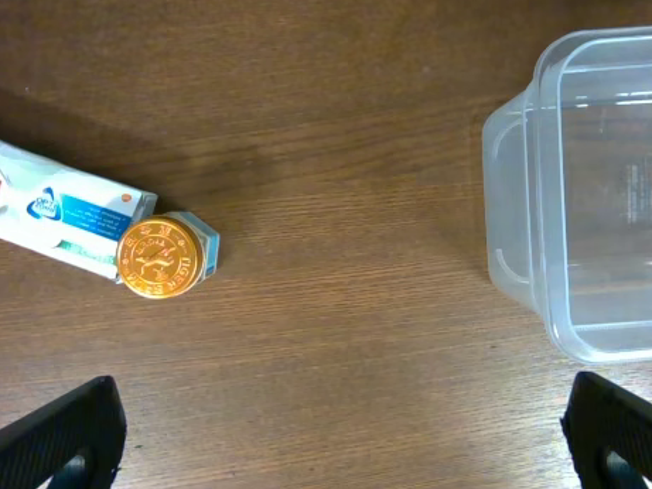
**What's the approach-axis offset to the container seen at column 641, row 146 from the fingertips (mm)? Just the number.**
208

**On which side, left or right, of the fingers is the container seen at column 641, row 146?**
right

